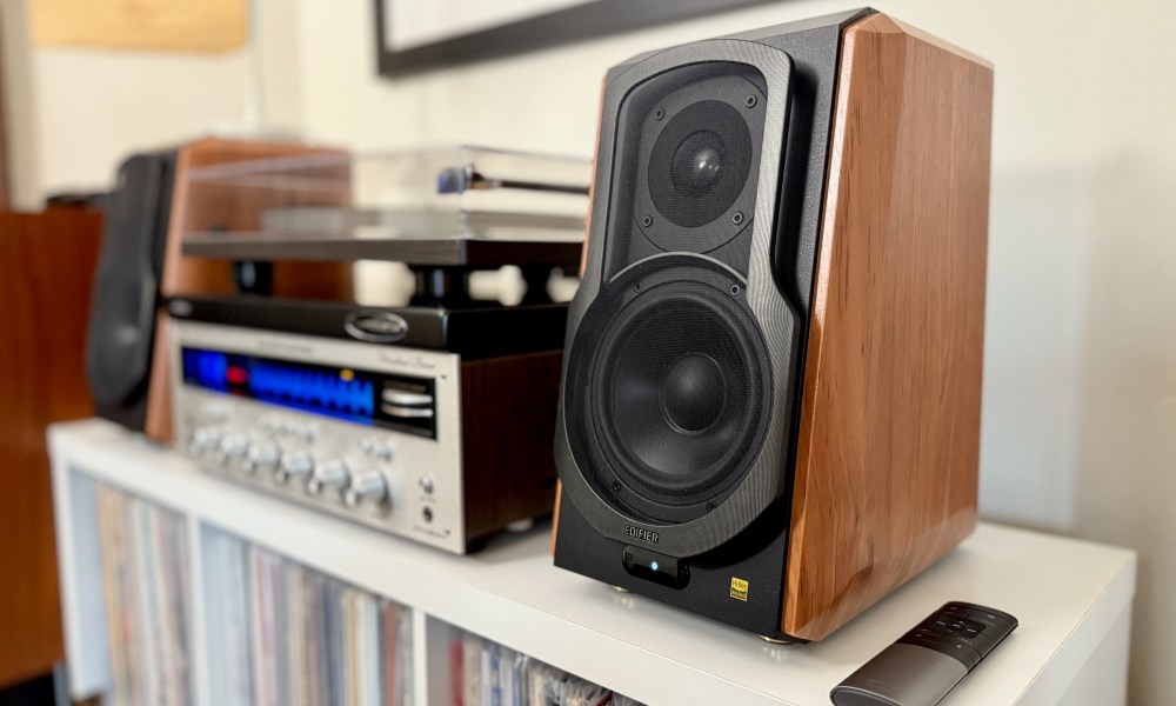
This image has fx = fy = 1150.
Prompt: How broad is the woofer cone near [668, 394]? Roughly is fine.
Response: 6 inches

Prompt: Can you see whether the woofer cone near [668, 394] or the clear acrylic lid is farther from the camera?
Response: the clear acrylic lid

